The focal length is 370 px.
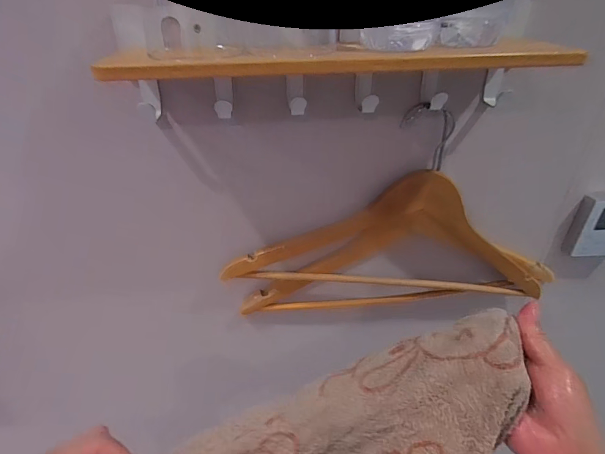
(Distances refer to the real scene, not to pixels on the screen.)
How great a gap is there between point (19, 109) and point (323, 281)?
44.7cm

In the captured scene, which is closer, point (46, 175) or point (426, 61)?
point (426, 61)

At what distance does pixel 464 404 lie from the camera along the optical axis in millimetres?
292

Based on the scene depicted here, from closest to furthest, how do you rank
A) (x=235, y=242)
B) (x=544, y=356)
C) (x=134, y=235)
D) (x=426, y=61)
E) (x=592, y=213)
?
(x=426, y=61)
(x=544, y=356)
(x=592, y=213)
(x=134, y=235)
(x=235, y=242)

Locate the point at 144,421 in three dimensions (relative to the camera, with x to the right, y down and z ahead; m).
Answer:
(-0.291, 0.357, 0.673)

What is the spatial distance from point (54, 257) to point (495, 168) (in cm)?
63.6

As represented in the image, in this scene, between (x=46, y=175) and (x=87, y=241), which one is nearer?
(x=46, y=175)

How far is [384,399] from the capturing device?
0.984 ft

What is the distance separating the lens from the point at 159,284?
0.705 meters

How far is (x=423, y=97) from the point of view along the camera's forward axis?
378mm

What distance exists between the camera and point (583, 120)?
1.387 feet

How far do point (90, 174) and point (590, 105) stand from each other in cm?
67.2

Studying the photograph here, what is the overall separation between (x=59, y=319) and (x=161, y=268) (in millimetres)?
180

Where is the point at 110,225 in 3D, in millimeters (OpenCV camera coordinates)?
(-325, -3, 618)

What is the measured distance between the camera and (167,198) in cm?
69.1

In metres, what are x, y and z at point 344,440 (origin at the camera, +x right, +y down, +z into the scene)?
(0.034, 0.172, 0.297)

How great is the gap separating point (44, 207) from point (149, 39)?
1.093ft

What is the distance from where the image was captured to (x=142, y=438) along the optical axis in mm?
666

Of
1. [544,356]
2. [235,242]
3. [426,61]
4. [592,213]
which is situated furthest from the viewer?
[235,242]

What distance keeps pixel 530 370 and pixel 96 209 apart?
61.2cm

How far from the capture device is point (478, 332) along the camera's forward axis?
31.0 cm

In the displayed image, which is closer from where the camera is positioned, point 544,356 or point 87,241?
point 544,356

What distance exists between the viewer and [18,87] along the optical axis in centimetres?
46.1
